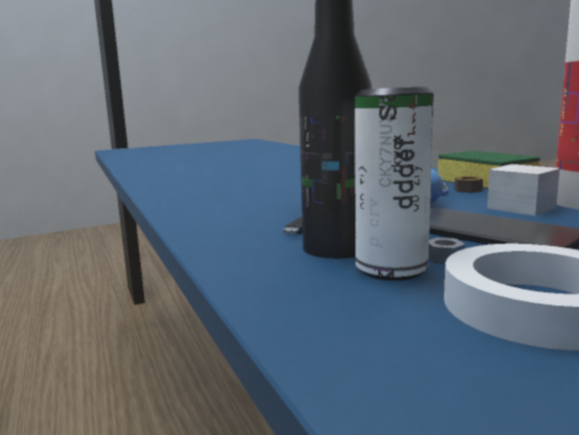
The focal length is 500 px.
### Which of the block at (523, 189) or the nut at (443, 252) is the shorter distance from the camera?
nut

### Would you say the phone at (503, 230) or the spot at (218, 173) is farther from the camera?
spot at (218, 173)

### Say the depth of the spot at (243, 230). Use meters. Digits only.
0.511

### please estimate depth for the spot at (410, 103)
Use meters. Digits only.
0.327

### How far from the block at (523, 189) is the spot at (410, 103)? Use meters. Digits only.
0.270

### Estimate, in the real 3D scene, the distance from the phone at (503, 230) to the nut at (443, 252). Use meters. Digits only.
0.094

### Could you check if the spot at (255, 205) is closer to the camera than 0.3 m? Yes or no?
no

